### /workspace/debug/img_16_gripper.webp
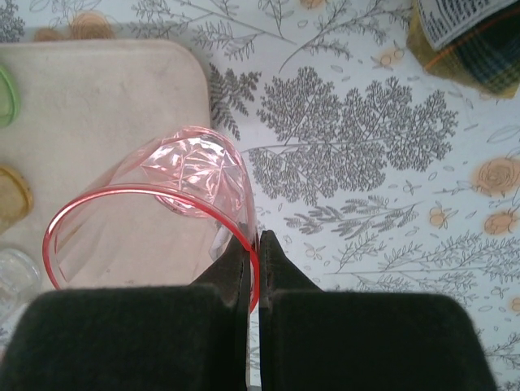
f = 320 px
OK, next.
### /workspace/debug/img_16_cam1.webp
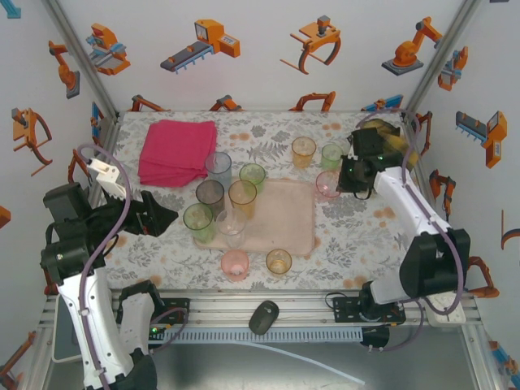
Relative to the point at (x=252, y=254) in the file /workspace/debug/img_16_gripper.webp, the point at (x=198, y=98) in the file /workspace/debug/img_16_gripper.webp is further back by 14 cm.
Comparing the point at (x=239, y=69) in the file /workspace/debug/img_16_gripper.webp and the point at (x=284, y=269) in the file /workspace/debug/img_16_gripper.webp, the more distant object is the point at (x=239, y=69) in the file /workspace/debug/img_16_gripper.webp.
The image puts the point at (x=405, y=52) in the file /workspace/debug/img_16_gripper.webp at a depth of 22 cm.
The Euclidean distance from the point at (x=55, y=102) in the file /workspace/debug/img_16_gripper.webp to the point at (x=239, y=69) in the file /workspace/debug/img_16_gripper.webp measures 17 cm.
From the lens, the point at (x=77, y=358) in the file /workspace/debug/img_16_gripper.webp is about 3 cm away.
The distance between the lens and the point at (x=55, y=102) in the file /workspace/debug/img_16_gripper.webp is 27 cm.
